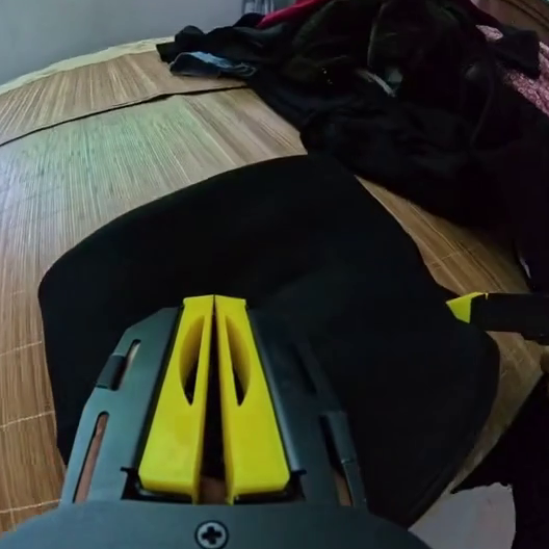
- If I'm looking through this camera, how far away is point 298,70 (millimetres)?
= 600
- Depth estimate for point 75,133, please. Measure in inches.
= 17.7
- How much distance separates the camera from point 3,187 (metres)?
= 0.337
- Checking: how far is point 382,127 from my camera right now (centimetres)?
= 49.0
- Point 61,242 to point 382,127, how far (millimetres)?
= 541
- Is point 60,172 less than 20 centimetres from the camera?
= No
